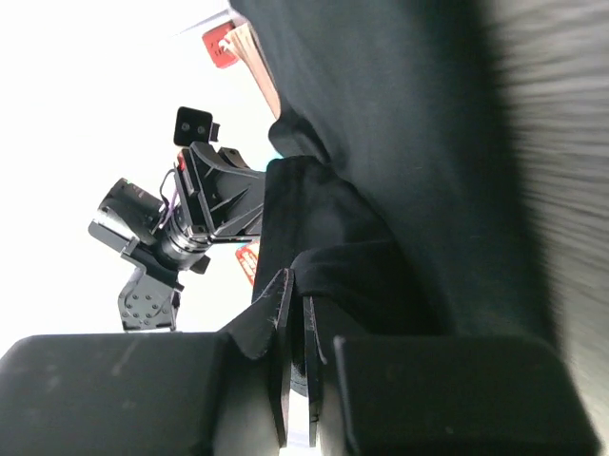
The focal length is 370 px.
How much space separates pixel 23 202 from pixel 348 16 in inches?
31.99

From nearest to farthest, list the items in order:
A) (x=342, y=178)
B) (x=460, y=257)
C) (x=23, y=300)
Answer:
1. (x=460, y=257)
2. (x=342, y=178)
3. (x=23, y=300)

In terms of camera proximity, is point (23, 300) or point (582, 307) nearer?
point (582, 307)

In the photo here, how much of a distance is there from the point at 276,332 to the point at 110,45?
695mm

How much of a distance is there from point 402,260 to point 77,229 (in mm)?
769

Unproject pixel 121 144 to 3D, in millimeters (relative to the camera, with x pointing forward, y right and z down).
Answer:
(698, -348, -156)

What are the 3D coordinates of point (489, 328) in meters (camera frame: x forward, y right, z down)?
(0.107, 0.053, 0.029)

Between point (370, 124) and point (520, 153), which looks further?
point (370, 124)

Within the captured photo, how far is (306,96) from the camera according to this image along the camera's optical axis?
0.644 ft

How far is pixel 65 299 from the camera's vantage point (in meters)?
0.77

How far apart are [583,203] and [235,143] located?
2.313 feet

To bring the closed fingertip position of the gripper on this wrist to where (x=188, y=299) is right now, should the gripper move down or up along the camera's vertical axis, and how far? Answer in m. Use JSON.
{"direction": "down", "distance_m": 0.140}

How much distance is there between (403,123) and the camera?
99mm

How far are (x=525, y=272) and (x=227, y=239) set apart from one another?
0.29 meters

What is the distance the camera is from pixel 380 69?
0.329ft

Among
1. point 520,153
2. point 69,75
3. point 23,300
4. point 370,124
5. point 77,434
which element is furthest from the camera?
point 23,300

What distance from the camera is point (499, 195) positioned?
0.269ft

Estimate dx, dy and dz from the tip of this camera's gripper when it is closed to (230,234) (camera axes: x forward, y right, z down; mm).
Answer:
(188, -65, -12)

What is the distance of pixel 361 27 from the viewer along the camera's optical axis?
0.329ft

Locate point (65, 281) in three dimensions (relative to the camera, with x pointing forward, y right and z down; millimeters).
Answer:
(757, -494, 111)

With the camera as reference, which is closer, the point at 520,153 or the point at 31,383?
the point at 31,383

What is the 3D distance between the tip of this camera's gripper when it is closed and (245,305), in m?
0.72

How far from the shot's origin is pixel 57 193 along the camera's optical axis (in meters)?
0.71

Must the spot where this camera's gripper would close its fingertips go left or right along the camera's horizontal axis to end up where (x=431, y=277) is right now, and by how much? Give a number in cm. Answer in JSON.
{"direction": "right", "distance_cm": 4.4}

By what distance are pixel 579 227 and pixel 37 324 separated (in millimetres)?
951

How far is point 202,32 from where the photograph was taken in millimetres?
657

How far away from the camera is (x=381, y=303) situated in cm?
12.8
